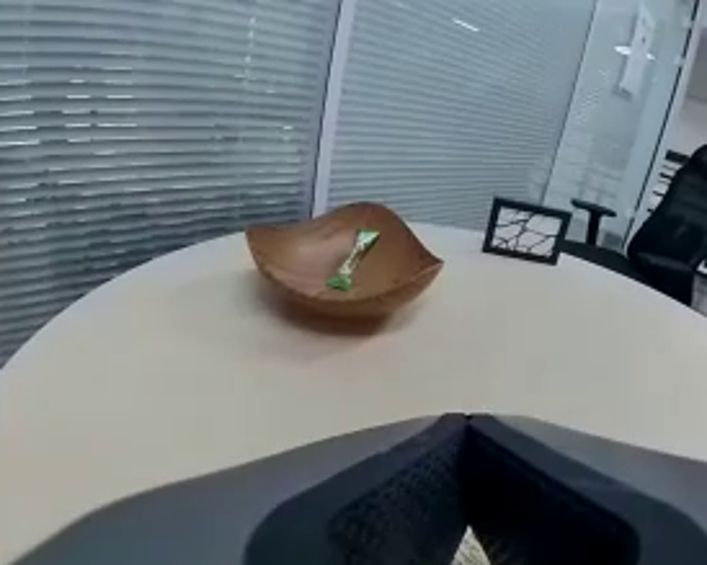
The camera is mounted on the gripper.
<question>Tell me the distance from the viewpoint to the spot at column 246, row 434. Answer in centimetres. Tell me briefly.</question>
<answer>The camera is separated from the spot at column 246, row 434 by 32.5 cm.</answer>
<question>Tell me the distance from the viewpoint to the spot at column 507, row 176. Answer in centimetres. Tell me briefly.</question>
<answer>The camera is separated from the spot at column 507, row 176 by 124.4 cm.</answer>
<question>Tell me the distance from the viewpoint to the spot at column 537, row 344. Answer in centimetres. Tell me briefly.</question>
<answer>The camera is separated from the spot at column 537, row 344 by 45.5 cm.</answer>
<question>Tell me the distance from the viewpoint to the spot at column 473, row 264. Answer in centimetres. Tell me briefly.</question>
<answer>The camera is separated from the spot at column 473, row 264 by 65.1 cm.</answer>
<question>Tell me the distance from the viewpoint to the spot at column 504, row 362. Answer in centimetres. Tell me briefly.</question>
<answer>The camera is separated from the spot at column 504, row 362 by 42.4 cm.</answer>
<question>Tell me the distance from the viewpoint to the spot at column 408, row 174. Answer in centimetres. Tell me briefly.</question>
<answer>The camera is separated from the spot at column 408, row 174 by 98.5 cm.</answer>
